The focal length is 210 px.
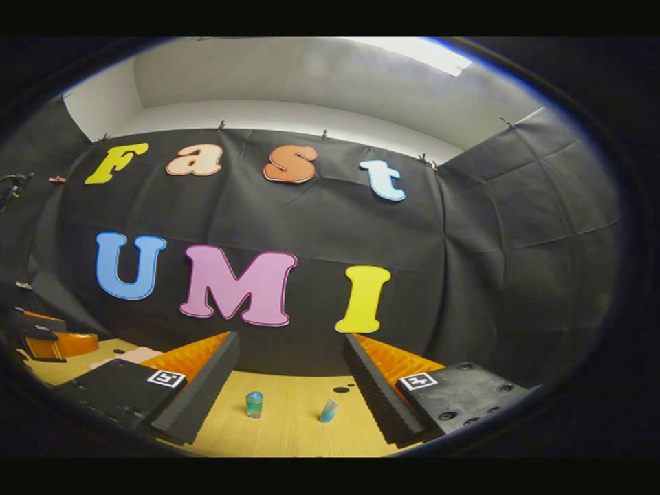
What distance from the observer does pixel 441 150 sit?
150.8cm

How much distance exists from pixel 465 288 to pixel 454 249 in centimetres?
20.1

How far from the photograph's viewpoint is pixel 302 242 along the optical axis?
649mm

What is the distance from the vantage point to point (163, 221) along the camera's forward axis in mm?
549

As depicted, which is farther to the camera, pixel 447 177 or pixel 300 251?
pixel 447 177

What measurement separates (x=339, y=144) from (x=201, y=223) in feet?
2.196

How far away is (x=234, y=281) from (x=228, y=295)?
0.181 ft

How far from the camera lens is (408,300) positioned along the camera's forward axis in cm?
72.7

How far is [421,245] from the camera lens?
2.560 feet

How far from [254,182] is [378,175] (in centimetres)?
49.2

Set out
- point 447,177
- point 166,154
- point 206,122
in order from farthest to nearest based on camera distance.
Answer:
1. point 447,177
2. point 206,122
3. point 166,154

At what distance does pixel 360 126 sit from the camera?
130.9 centimetres

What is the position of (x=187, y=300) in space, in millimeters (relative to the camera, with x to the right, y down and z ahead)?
(-446, 187, 524)

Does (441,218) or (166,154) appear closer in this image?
(166,154)

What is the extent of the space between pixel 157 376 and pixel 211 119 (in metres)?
1.182

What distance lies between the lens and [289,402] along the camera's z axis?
479 millimetres

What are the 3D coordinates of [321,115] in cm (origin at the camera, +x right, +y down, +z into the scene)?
(0.5, -108.4, 117.8)

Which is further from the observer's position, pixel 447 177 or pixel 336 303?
pixel 447 177

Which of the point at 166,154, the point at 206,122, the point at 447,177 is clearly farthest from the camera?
the point at 447,177

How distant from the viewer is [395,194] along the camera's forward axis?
2.632 ft

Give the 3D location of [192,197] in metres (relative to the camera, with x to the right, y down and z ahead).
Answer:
(-0.465, -0.213, 0.591)

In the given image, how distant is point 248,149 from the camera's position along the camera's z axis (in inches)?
27.39

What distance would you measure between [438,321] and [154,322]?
113.7cm
